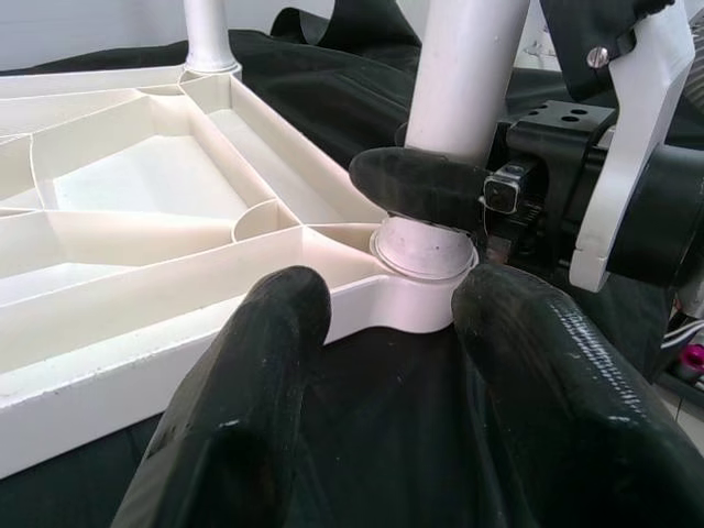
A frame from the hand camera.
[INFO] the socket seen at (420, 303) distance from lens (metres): 0.197
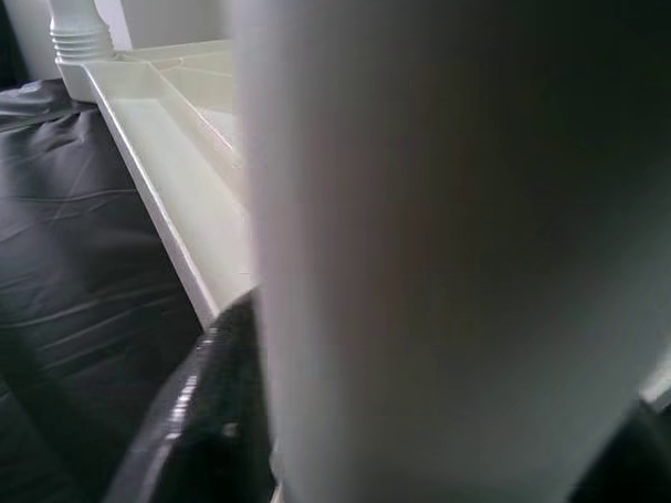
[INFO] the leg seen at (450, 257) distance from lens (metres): 0.046
